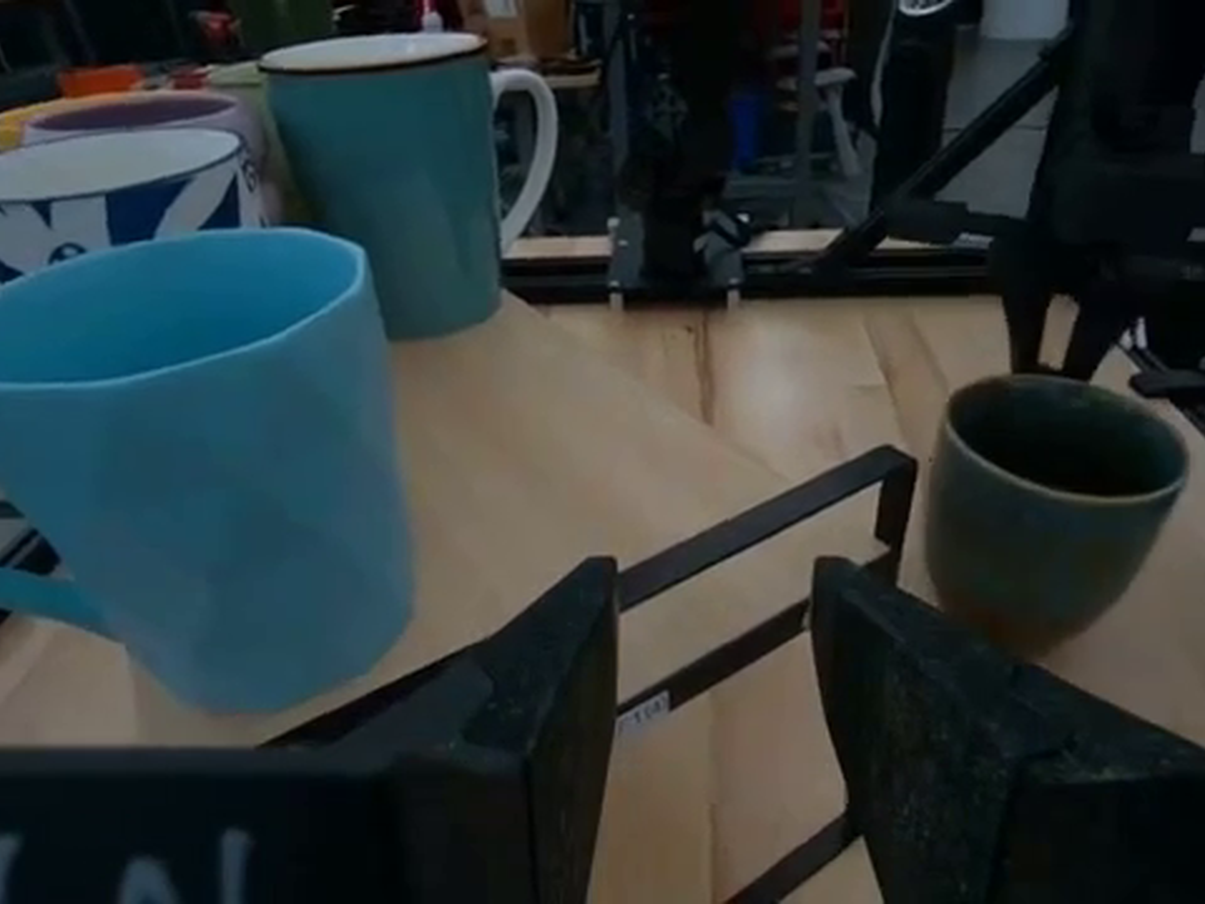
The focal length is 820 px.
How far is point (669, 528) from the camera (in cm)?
24.9
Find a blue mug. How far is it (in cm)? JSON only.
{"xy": [174, 453], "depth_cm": 15.3}
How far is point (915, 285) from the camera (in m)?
0.749
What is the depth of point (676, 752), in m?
0.353
